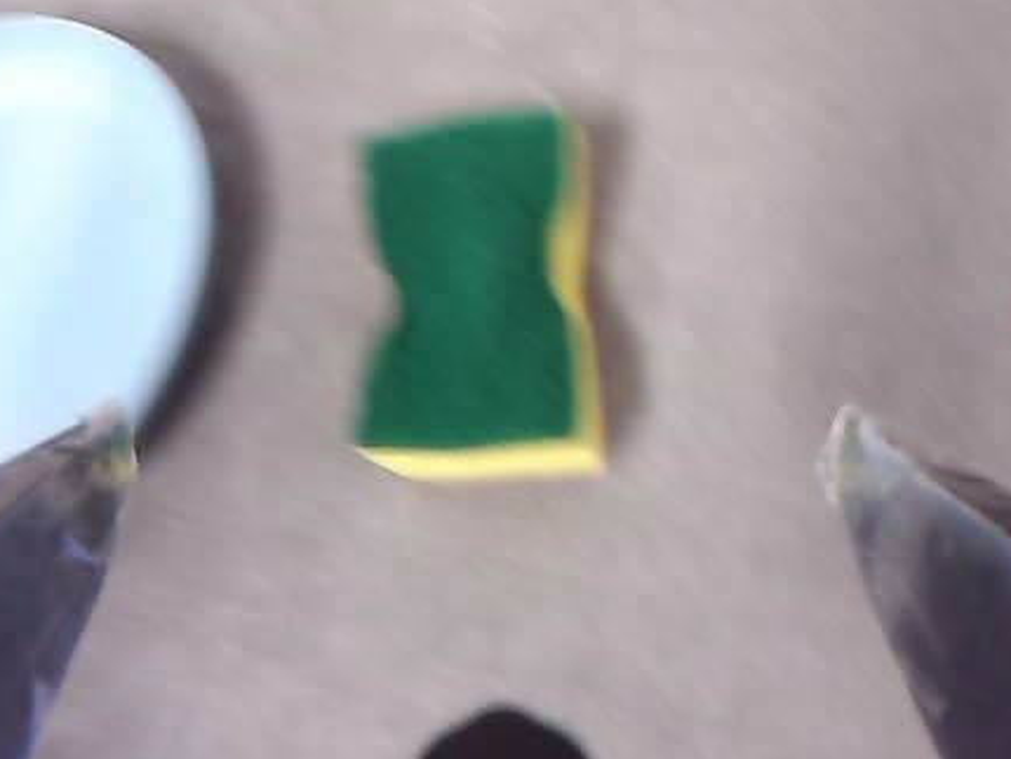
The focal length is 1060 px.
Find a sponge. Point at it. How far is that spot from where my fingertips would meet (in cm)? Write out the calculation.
Where the fingertips would meet: pixel (485, 438), depth ≈ 13.4 cm
Sponge: pixel (480, 391), depth ≈ 28.6 cm
Forward = object depth - fingertip depth = 28.6 - 13.4 = 15.2 cm
Right of the fingertips ≈ -0.1 cm
Down from the fingertips ≈ 1.7 cm
Distance = sqrt(forward^2 + right^2 + down^2) = sqrt(15.2^2 + (-0.1)^2 + 1.7^2) = 15.3 cm
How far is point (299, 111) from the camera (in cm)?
38.5
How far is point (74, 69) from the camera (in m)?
0.406
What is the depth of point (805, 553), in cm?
27.6
